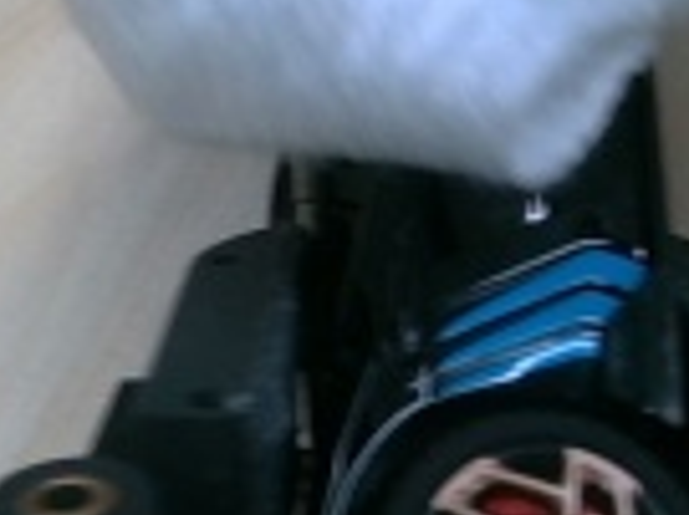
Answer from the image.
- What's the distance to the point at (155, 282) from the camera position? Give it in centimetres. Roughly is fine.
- About 16cm.
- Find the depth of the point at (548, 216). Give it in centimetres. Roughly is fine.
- About 8cm.
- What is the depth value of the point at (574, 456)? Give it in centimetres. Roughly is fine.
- 7cm.
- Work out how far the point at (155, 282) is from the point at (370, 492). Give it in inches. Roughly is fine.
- About 3in, straight-line.
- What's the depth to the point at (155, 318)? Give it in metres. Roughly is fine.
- I'd say 0.16m.
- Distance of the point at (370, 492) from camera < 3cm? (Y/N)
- N
